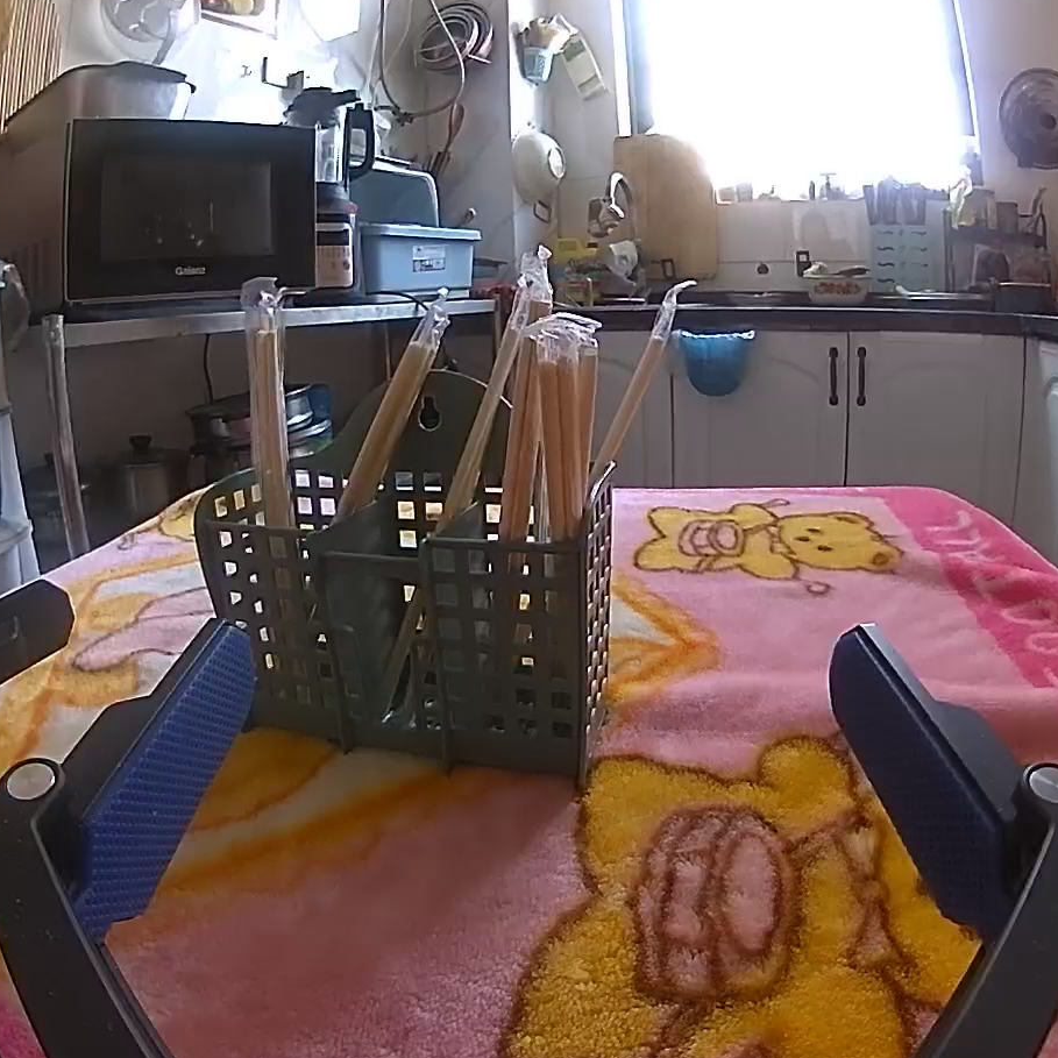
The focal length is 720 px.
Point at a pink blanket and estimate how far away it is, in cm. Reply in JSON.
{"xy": [403, 968], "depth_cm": 17.1}
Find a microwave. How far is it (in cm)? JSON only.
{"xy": [105, 212], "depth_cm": 79.8}
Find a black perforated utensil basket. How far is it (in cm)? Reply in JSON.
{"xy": [505, 674], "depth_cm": 26.8}
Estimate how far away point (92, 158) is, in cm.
77.1
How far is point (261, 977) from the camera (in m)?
0.160
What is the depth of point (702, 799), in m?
0.250
